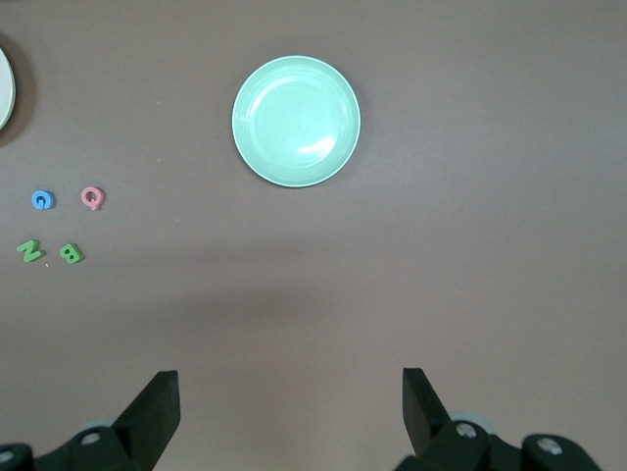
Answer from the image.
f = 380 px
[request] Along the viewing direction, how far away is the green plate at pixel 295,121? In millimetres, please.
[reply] 600 millimetres.
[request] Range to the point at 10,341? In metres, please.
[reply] 0.657 metres.
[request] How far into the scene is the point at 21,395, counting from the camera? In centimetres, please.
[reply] 66.7 centimetres.
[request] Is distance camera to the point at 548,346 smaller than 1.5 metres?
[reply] Yes.
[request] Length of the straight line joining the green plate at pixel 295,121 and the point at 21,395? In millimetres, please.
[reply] 679 millimetres.
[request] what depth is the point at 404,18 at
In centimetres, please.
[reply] 58.7 centimetres.
